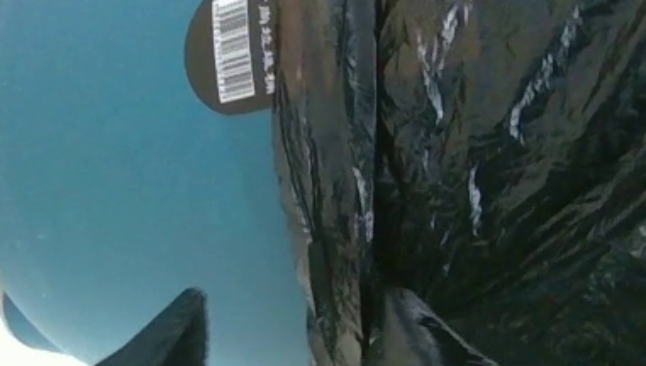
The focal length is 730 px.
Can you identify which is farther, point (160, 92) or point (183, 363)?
point (160, 92)

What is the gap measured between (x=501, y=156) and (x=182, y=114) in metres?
0.065

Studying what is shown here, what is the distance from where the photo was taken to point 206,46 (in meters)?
0.149

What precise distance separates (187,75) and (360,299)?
5.7 centimetres

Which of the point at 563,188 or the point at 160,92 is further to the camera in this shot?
the point at 160,92

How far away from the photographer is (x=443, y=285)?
0.136m

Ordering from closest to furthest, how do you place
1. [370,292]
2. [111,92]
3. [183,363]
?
[183,363] < [370,292] < [111,92]

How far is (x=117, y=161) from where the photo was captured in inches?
6.27

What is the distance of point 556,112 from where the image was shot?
0.404ft

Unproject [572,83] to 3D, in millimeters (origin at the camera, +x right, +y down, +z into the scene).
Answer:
(40, -16, 122)

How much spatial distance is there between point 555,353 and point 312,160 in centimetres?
5.7

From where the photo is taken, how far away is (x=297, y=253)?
0.470 feet

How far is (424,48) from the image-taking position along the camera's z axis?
127mm

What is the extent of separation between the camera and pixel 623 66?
119mm

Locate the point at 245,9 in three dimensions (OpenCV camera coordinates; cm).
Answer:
(-1.6, -3.4, 14.5)

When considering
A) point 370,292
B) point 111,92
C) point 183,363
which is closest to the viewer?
point 183,363

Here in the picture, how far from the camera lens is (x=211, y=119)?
0.490ft

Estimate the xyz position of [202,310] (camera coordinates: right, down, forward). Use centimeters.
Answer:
(-2.2, 2.3, 13.0)

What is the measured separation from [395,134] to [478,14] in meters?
0.024

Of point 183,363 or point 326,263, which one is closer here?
point 183,363

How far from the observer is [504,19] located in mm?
123

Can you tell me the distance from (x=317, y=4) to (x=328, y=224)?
1.55 inches

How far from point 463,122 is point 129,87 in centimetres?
7.2
